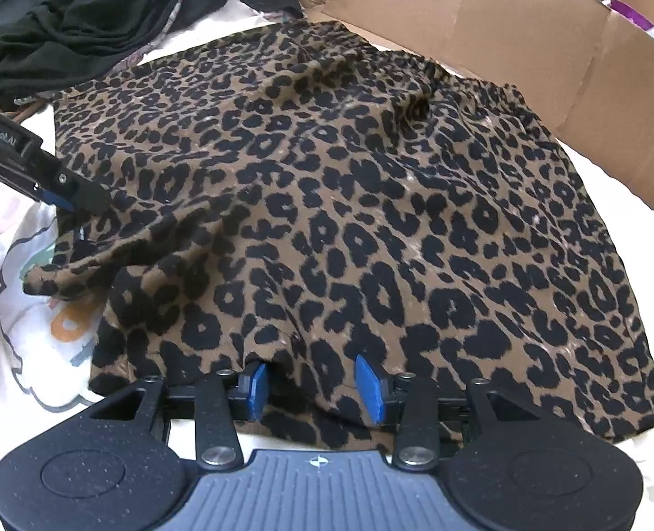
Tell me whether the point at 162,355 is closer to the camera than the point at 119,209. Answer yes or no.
Yes
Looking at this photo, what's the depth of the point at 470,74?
16.3 in
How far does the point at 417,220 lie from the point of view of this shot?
8.4 in
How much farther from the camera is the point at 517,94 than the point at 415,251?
4.3 in
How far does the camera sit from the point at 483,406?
2.8 in
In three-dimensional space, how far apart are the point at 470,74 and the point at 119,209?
19.3 in
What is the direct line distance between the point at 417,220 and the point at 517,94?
10.2 in
